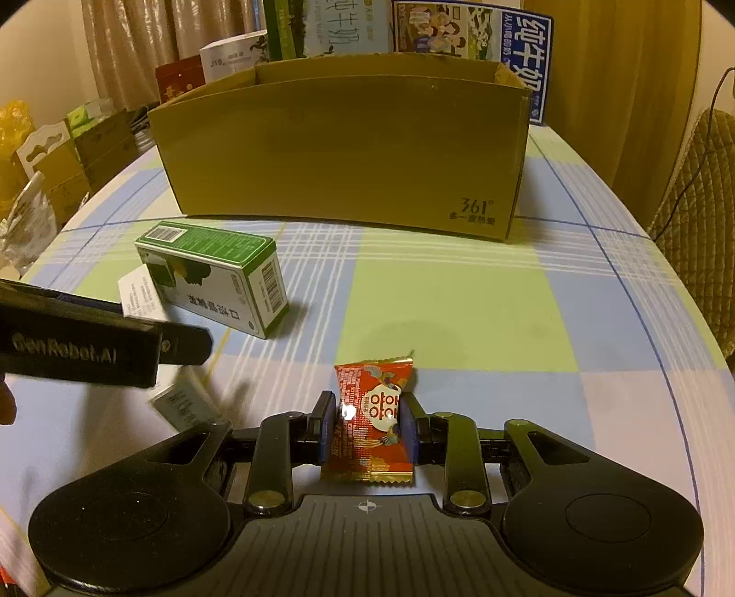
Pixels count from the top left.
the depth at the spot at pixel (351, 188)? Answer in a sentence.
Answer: Relative to the camera, the spot at pixel (351, 188) sits at a depth of 27 centimetres.
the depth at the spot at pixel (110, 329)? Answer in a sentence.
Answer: Relative to the camera, the spot at pixel (110, 329) sits at a depth of 9 centimetres.
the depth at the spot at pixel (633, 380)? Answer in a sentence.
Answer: Relative to the camera, the spot at pixel (633, 380) sits at a depth of 17 centimetres.
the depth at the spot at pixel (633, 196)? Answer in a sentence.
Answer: Relative to the camera, the spot at pixel (633, 196) sits at a depth of 68 centimetres.
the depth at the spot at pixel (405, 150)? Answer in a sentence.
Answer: Relative to the camera, the spot at pixel (405, 150) sits at a depth of 23 centimetres.
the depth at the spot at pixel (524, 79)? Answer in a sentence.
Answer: Relative to the camera, the spot at pixel (524, 79) sits at a depth of 46 centimetres.
